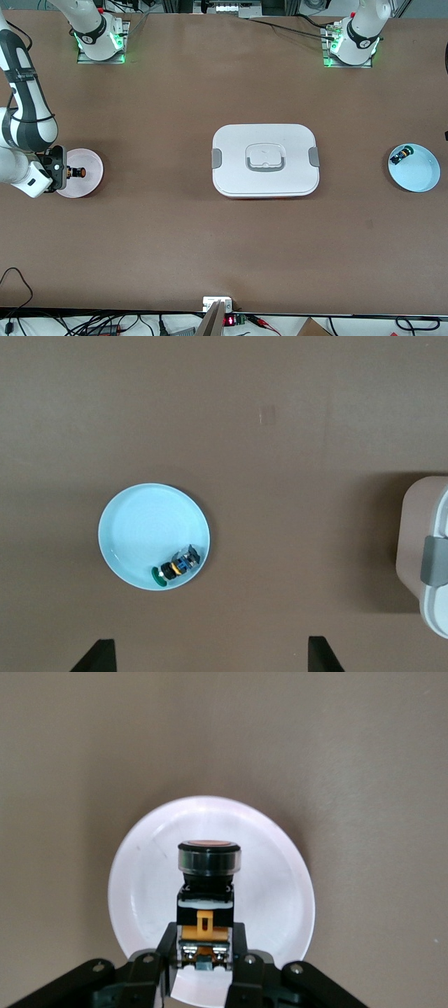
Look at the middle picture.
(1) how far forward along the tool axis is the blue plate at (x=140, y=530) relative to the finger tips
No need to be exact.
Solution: 15 inches.
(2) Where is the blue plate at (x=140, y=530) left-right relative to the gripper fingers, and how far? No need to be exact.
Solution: 6 inches left.
